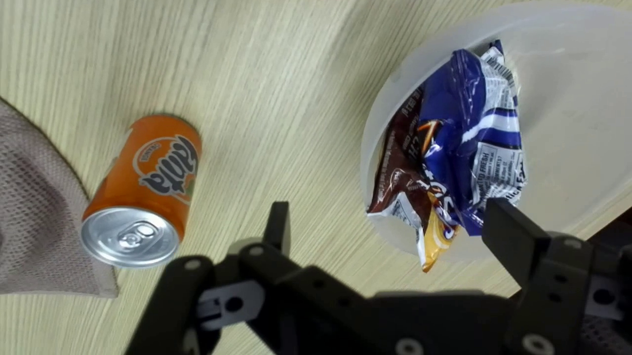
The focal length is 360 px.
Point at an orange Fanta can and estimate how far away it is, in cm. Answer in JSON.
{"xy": [152, 177], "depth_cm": 21.9}
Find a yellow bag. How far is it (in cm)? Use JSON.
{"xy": [437, 238], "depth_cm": 26.4}
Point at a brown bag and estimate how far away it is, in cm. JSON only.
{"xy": [400, 183], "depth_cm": 24.6}
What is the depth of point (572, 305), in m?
0.080
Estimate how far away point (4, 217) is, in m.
0.286
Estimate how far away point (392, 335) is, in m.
0.072
